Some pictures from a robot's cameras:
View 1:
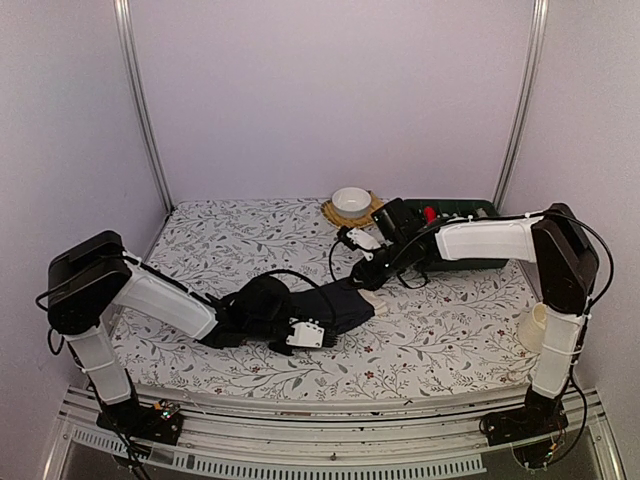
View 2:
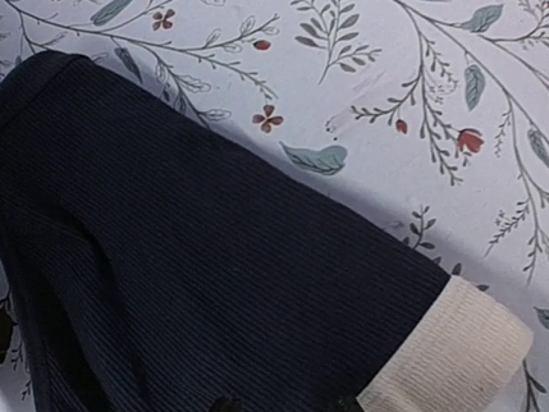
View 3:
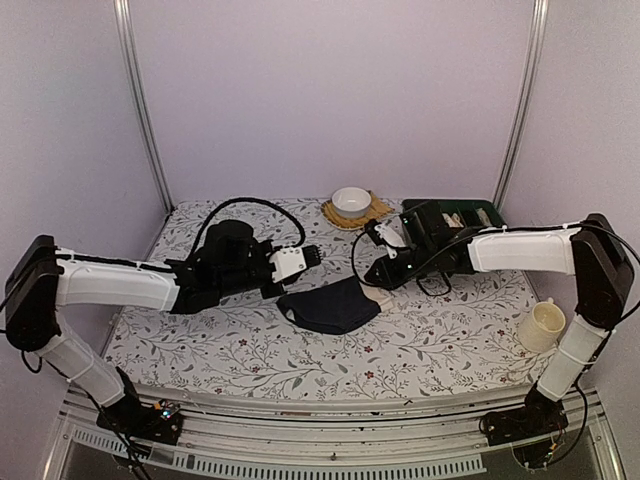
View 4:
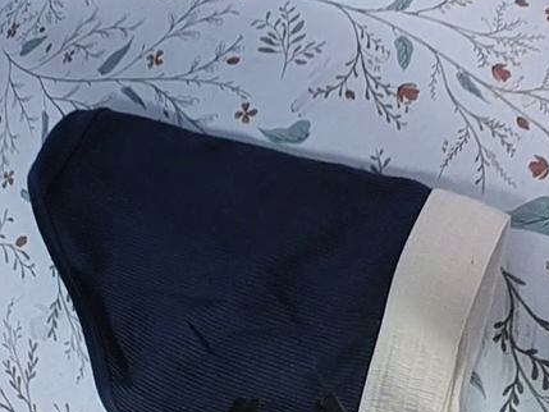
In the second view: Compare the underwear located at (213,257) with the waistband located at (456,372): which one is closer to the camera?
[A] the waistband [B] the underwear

[A] the waistband

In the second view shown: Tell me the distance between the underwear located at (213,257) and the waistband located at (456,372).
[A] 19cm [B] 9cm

[B] 9cm

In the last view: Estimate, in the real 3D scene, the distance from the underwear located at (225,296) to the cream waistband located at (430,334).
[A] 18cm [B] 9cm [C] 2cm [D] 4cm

[B] 9cm

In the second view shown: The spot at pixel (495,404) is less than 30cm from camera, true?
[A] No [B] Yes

[B] Yes

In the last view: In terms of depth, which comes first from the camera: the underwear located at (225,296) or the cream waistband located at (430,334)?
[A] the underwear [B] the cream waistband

[B] the cream waistband

